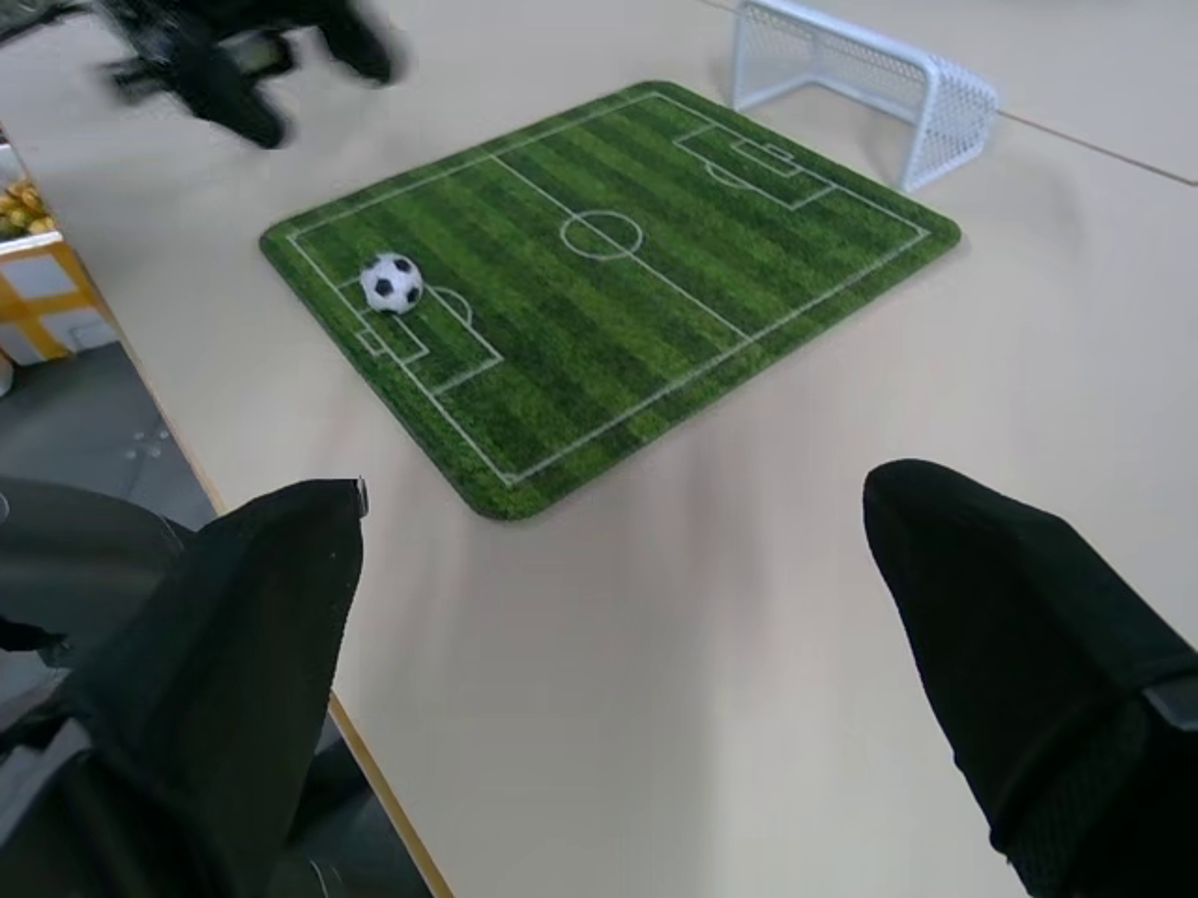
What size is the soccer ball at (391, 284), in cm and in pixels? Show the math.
Physical span ≈ 2.2 cm
Edge pixels: (370, 263), (412, 306)
Span in pixels = √((412 − 370)² + (306 − 263)²) = 60 px
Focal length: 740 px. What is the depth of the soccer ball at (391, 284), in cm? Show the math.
Distance = focal length × physical span ÷ span in pixels = 740 × 2.2 ÷ 60 = 27.1 cm
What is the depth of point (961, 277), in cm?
28.4
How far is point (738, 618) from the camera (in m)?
0.20
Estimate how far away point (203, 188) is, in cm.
35.1
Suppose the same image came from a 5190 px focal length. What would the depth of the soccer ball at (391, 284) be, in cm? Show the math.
Distance = focal length × physical span ÷ span in pixels = 5190 × 2.2 ÷ 60 = 190.3 cm
